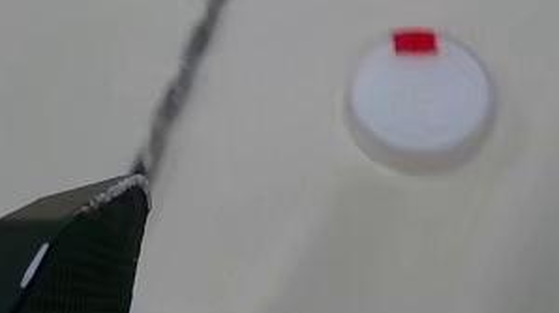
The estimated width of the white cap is 4.0 centimeters.
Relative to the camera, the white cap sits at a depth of 20.1 centimeters.
